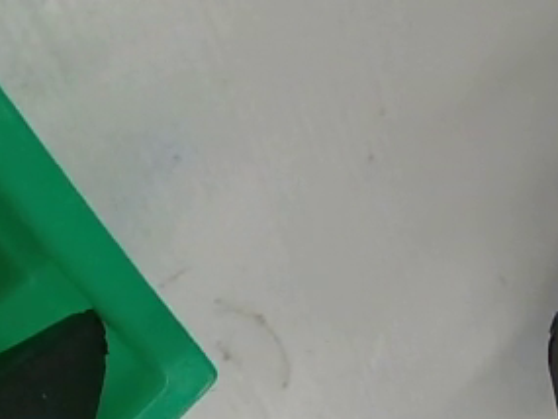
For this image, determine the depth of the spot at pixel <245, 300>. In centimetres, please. It's about 25.4 centimetres away.
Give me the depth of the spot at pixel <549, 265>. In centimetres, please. 35.3 centimetres.
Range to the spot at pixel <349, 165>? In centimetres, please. The depth is 26.7 centimetres.
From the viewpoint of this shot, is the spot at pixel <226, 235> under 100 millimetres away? No
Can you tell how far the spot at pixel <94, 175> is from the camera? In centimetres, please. Looks like 21.3 centimetres.
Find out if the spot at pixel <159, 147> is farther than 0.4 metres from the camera No
